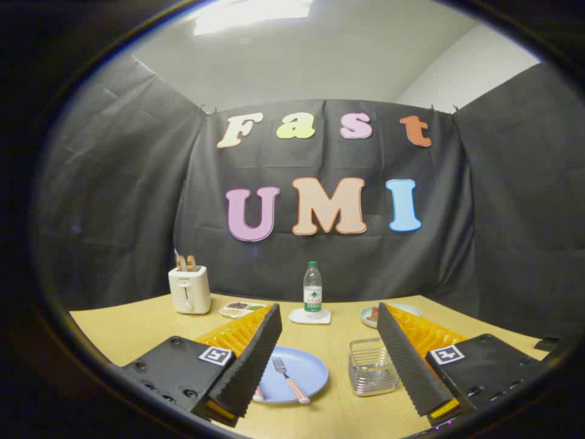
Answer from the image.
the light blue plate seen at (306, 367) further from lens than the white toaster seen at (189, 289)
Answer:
No.
